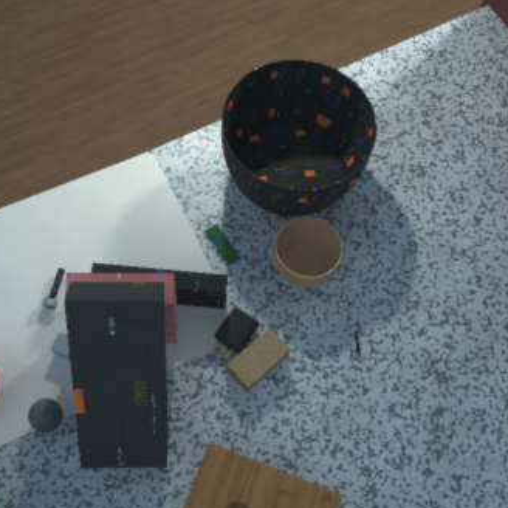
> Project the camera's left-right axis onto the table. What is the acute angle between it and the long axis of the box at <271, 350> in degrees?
approximately 43 degrees
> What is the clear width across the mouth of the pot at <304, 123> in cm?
approximately 19.1 cm
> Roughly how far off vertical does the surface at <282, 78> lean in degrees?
approximately 4 degrees
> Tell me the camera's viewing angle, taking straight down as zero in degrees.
approximately 25 degrees
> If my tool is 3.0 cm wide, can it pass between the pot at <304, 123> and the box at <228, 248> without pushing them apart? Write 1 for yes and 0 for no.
1
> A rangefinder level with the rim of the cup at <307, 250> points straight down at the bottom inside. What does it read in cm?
approximately 5.9 cm
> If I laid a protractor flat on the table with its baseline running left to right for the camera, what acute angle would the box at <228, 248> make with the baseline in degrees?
approximately 56 degrees
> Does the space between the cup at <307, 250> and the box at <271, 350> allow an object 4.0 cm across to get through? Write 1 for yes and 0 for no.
1
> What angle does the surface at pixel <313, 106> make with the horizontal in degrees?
approximately 74 degrees
